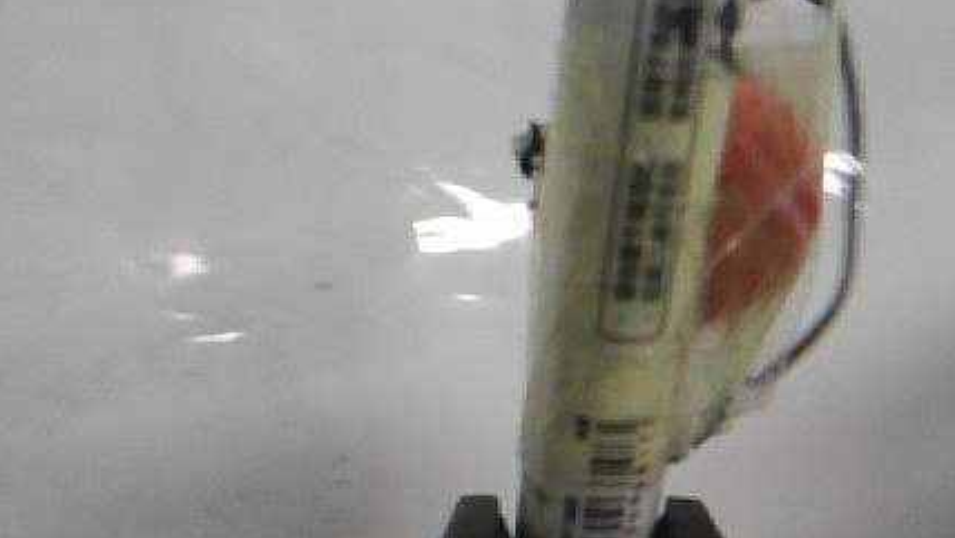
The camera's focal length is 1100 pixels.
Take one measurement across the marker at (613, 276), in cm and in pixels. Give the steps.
Real size ~ 1.6 cm
Edge pixels: (534, 266), (705, 289)
Apparent size = sqrt((705 - 534)**2 + (289 - 266)**2) = 173 px
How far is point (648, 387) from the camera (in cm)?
9.9
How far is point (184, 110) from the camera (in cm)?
16.6
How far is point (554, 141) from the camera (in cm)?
9.3
